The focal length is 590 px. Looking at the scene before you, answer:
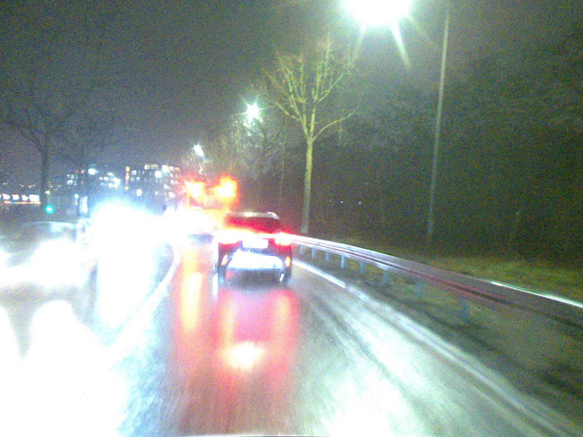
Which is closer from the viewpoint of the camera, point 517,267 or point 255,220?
point 255,220

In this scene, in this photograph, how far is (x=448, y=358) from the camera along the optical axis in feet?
21.3

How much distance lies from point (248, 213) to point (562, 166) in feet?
69.6

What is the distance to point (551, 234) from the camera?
22.6 metres

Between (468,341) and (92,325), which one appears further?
(92,325)

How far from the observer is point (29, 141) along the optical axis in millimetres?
22165

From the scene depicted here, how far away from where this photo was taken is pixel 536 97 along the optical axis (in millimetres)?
32792

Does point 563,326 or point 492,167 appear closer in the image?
point 563,326

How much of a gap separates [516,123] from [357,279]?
2127cm

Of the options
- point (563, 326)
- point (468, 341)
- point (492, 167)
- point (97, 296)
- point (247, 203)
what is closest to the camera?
point (563, 326)

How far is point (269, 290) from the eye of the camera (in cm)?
1229

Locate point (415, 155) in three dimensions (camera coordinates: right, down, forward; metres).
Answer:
(9.78, -4.71, 46.58)

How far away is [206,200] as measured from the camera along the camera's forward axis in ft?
106

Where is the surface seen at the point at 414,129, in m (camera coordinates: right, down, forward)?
(8.90, -6.13, 42.70)

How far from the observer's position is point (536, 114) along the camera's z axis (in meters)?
33.1

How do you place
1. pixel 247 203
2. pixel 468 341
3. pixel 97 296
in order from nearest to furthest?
pixel 468 341 → pixel 97 296 → pixel 247 203

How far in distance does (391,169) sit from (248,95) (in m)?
25.6

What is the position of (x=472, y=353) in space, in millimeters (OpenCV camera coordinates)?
(1982, 1402, 6488)

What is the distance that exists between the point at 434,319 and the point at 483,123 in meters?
29.8

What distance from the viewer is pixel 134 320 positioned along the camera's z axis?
8.49m

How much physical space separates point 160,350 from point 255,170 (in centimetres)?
3074

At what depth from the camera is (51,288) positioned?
36.1ft

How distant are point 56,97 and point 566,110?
23.5 m
